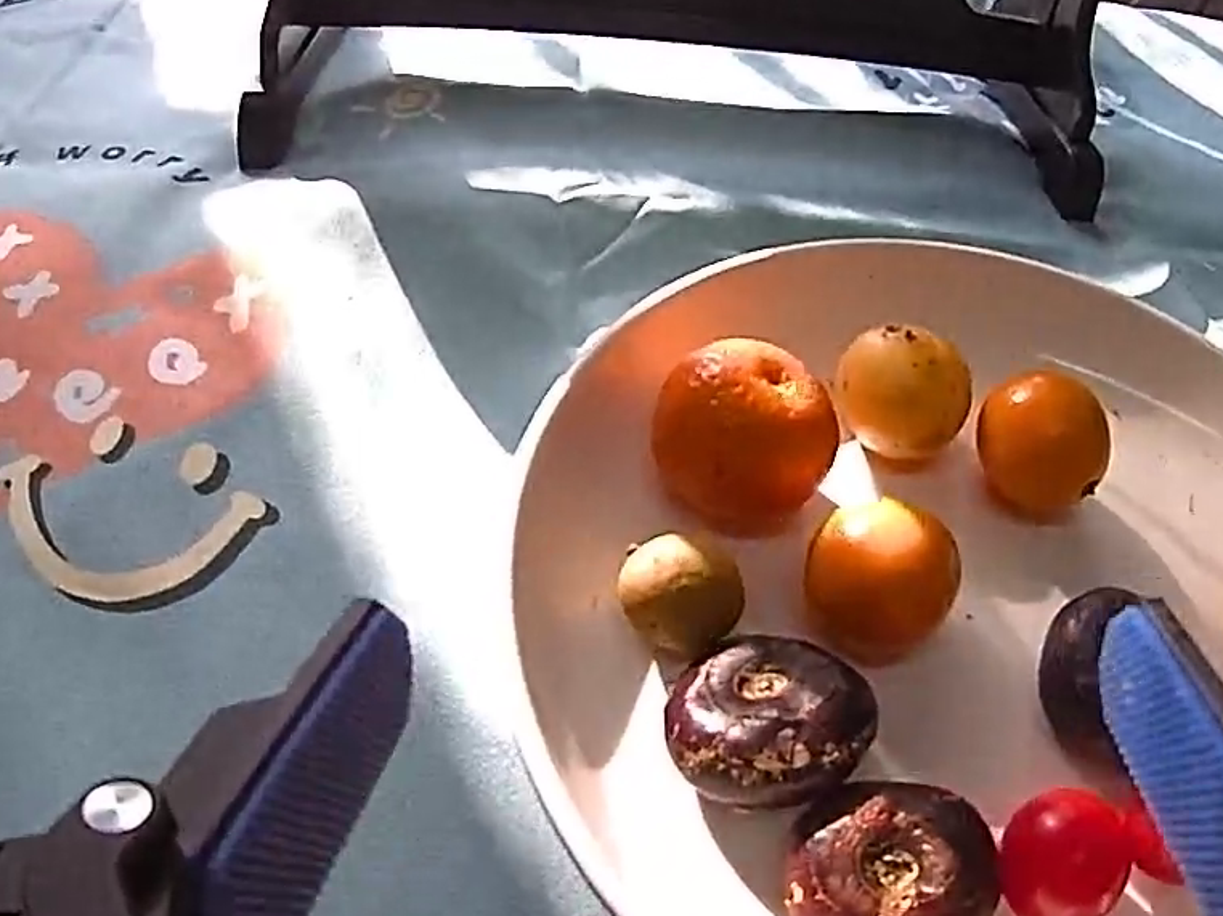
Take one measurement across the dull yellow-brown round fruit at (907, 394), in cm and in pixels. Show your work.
Actual span ≈ 3.8 cm
Opposite edges: (853, 340), (952, 439)
Span in the image = √((952 - 853)² + (439 - 340)²) = 140 px
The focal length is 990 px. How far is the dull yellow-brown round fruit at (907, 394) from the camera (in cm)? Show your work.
Distance = focal length × actual span / span in the image = 990 × 3.8 / 140 = 26.9 cm
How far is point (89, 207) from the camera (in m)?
0.291
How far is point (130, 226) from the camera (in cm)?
29.1
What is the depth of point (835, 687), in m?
0.188
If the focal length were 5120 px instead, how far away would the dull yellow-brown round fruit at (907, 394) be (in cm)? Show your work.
Distance = focal length × actual span / span in the image = 5120 × 3.8 / 140 = 139.0 cm
